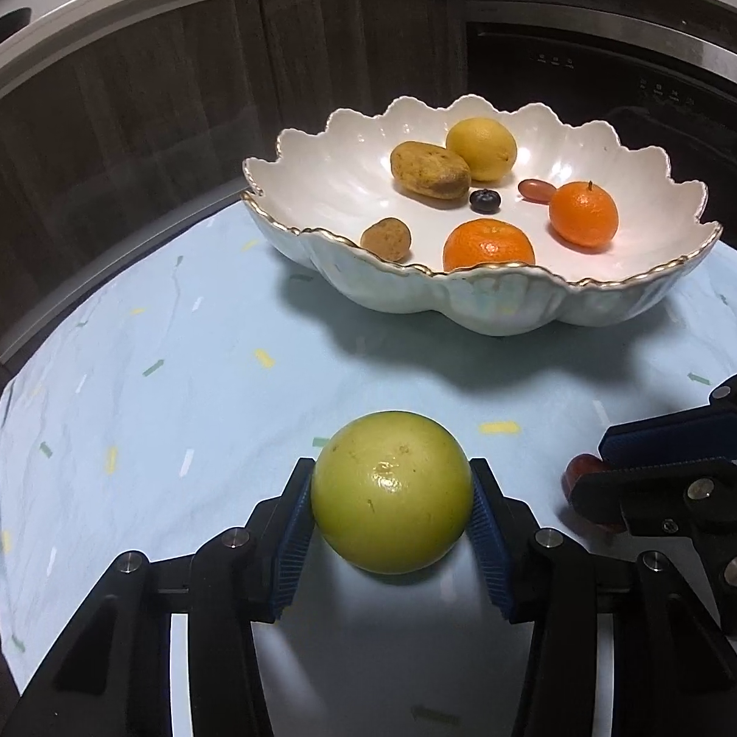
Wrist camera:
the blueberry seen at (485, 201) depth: 23.1 cm
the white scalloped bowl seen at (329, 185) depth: 24.3 cm
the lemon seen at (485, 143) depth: 23.5 cm
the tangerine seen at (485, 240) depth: 15.7 cm
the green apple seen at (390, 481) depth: 8.5 cm
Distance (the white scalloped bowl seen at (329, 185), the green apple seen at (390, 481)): 22.9 cm
